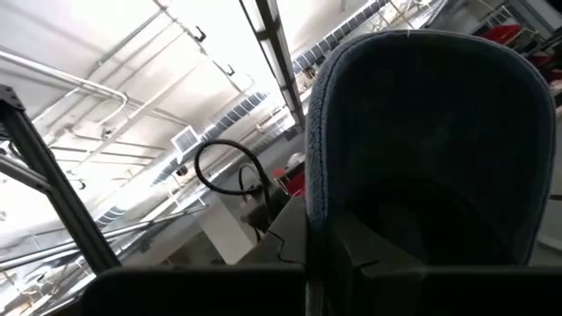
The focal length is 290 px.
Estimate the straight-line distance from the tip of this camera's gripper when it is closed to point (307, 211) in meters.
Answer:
0.020

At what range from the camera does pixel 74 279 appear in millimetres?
4175

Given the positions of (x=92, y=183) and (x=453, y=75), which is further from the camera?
(x=92, y=183)

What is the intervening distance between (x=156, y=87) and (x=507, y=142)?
327.2 centimetres

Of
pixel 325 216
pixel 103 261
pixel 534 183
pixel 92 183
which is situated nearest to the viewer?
pixel 325 216

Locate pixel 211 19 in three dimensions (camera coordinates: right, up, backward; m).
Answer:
(-0.671, 1.324, -2.670)

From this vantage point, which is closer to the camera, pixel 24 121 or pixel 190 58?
pixel 24 121

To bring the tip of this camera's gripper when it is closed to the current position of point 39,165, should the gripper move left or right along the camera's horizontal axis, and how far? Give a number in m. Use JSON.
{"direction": "left", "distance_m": 0.468}

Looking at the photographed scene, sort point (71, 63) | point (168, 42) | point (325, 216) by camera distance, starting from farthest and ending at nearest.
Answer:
point (168, 42), point (71, 63), point (325, 216)

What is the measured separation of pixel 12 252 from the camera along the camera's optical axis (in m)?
3.343

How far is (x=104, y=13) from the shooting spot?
1.991 meters

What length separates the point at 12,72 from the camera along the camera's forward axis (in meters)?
1.903

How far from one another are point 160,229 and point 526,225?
18.768ft

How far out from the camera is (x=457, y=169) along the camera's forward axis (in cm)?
15.4

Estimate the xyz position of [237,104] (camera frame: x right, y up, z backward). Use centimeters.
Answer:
(-63.7, 79.8, -405.6)

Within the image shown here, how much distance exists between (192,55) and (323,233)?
3209mm

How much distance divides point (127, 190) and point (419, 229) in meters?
4.457

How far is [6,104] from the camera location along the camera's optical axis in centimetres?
53.6

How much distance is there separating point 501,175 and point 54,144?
3.377 metres

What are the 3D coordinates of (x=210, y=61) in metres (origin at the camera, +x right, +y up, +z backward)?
(-0.805, 1.108, -3.174)

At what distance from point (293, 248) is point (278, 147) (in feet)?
17.434

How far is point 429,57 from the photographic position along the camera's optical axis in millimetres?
131

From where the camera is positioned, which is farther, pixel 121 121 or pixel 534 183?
pixel 121 121

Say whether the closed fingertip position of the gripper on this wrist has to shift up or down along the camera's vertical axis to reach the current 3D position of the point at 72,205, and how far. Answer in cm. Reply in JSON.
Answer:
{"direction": "down", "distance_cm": 6.7}

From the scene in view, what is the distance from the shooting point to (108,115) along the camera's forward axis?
2868 millimetres

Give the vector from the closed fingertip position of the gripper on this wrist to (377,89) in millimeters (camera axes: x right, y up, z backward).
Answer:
(35, 53, -29)

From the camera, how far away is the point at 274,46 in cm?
218.8
